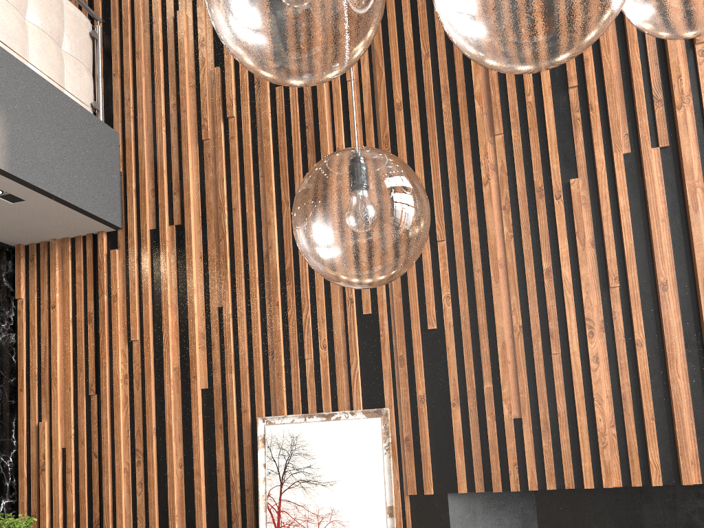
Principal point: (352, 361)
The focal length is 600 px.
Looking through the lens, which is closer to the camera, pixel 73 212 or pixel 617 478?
pixel 617 478

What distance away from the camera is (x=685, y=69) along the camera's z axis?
115 inches

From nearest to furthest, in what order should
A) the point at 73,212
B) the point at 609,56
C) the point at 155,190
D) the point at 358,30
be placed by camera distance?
the point at 358,30 < the point at 609,56 < the point at 73,212 < the point at 155,190

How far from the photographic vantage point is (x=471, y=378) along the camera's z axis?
3.04m

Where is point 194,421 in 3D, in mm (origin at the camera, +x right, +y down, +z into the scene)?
(-878, 330, 3364)

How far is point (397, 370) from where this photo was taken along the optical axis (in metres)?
3.14

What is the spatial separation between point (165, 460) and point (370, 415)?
1.23m

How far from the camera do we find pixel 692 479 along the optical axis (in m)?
2.74

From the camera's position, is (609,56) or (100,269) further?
(100,269)

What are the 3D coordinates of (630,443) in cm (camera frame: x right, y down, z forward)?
(131, 38, 283)

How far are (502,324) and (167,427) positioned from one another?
1.93m

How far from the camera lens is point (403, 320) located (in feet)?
10.4

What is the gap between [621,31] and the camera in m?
3.02

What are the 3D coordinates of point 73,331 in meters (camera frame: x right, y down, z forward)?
(-1.70, -0.19, 3.66)

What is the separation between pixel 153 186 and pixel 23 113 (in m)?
0.82

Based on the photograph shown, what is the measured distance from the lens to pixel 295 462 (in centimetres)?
318

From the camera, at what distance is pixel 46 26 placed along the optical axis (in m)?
3.25

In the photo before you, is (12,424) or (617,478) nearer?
(617,478)

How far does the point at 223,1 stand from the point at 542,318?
2.53 m

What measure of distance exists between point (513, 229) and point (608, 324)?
66 cm

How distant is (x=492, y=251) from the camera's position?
10.0 feet

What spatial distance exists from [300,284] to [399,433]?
3.22ft

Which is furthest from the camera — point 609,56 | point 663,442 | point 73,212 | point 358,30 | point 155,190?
point 155,190
